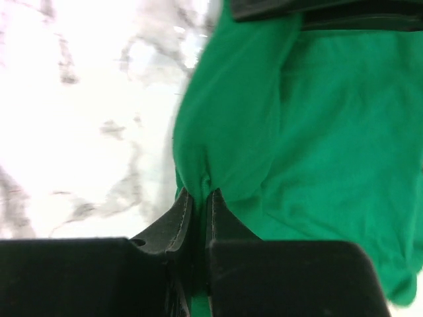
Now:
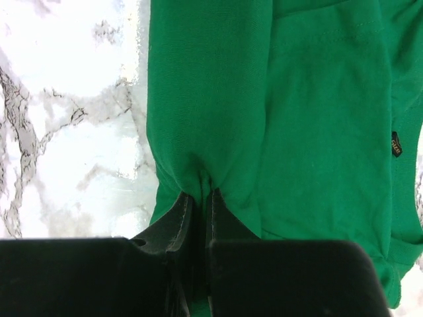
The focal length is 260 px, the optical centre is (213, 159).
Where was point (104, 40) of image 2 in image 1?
[111, 137]
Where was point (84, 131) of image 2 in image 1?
[91, 225]
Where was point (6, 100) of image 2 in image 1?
[5, 199]
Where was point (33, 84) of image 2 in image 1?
[35, 182]
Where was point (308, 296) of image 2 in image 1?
on the gripper
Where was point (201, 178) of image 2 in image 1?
moved
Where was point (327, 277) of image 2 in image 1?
on the gripper
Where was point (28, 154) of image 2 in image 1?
hidden
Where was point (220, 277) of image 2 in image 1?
on the gripper
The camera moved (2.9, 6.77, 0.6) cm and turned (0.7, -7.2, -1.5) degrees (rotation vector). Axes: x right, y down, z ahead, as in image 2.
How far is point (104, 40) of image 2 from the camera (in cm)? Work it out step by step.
Match in image 1: (111, 137)
Lens distortion: small
Corrected for the turn = (111, 137) rotated by (-0.7, 7.2, 1.5) degrees = (148, 139)
Parallax in y = 139 - 40 = 99 px
Pixels from centre = 139 - 159 = -20 px
Depth = (focal length * move down - pixels from centre * move ahead) / parallax = (260 * 6.77 - (-20) * 0.6) / 99 = (1760.2 - (-12)) / 99 = 1772.2 / 99 = 17.9 cm
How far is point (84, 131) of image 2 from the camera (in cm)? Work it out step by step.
Match in image 1: (91, 225)
Lens distortion: small
Corrected for the turn = (91, 225) rotated by (-0.7, 7.2, 1.5) degrees = (127, 222)
Parallax in y = 222 - 131 = 91 px
Pixels from centre = 222 - 159 = 63 px
Depth = (focal length * move down - pixels from centre * move ahead) / parallax = (260 * 6.77 - 63 * 0.6) / 91 = (1760.2 - 37.8) / 91 = 1722.4 / 91 = 18.9 cm
